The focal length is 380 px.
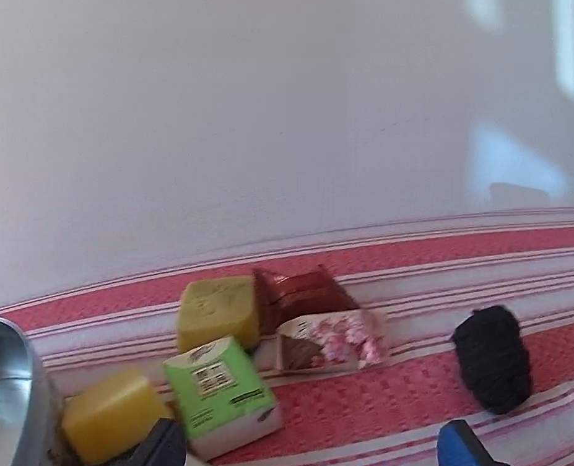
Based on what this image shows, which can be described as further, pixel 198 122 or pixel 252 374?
pixel 198 122

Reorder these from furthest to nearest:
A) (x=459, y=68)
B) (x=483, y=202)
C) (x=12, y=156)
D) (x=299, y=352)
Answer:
(x=483, y=202), (x=459, y=68), (x=12, y=156), (x=299, y=352)

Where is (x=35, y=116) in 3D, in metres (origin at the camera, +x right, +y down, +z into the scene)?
(-0.255, -0.135, 0.320)

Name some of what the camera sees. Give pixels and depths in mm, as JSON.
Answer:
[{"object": "black yarn ball", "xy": [491, 364], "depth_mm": 175}, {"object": "round metal tin", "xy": [20, 364], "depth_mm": 219}, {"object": "green tissue pack", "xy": [221, 393], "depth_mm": 185}, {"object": "dark red packet", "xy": [306, 291], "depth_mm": 274}]

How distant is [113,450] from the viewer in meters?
0.143

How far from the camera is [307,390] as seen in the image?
0.214 metres

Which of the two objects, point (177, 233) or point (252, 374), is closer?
point (252, 374)

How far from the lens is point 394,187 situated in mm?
423

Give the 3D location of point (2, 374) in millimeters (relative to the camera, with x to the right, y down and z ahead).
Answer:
(-232, 96, 228)

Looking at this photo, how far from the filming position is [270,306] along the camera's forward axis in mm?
272

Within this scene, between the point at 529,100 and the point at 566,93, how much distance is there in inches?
3.09

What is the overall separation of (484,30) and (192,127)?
0.342m

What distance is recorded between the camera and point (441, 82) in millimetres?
380

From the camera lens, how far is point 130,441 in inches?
5.80

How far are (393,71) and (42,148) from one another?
0.368 meters

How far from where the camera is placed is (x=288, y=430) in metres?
0.188

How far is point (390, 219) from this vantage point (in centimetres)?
43.8

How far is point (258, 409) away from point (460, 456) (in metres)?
0.118
